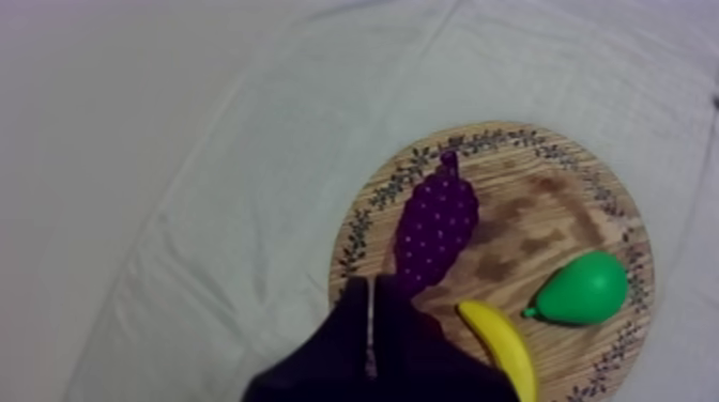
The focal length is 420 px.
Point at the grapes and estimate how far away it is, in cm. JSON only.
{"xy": [438, 227], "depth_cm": 35.6}
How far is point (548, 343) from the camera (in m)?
0.350
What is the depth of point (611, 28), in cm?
41.2
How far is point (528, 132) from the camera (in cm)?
39.6
